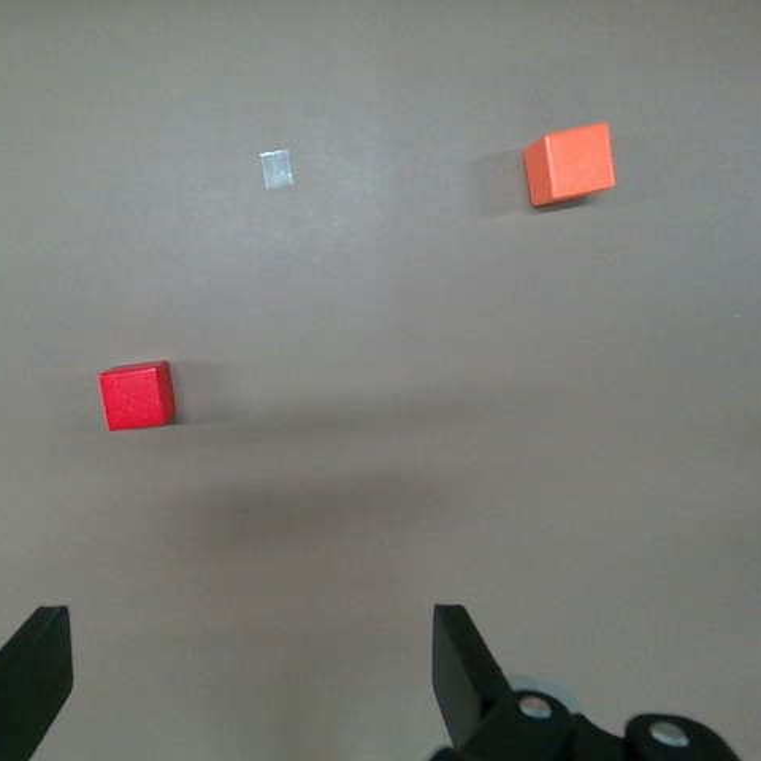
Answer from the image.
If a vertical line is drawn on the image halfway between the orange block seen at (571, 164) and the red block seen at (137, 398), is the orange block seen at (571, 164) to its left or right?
right
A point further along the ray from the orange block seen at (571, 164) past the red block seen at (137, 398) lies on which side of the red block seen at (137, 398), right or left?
left
